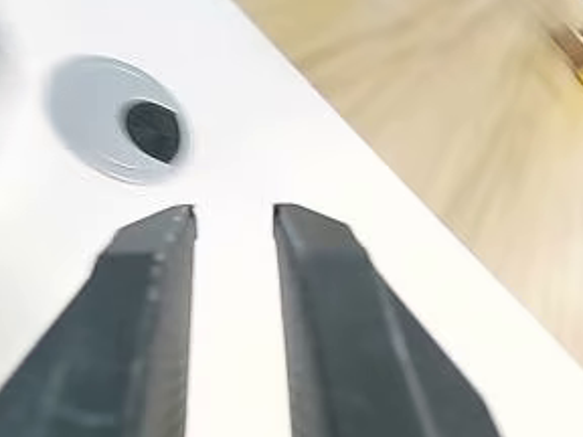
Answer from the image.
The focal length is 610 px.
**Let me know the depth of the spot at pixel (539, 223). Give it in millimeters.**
446 mm

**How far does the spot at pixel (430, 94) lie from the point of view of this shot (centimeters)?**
45.2 cm

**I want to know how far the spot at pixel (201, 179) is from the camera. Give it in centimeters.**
24.1 cm

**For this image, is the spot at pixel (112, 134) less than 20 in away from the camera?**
yes

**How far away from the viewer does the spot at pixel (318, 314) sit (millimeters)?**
68 mm

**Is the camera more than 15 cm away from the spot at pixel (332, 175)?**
yes

